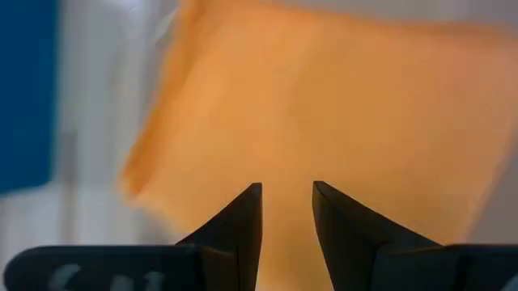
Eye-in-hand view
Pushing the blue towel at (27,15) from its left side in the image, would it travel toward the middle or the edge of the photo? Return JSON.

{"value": "the middle"}

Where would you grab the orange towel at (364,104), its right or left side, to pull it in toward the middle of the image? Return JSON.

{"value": "left"}

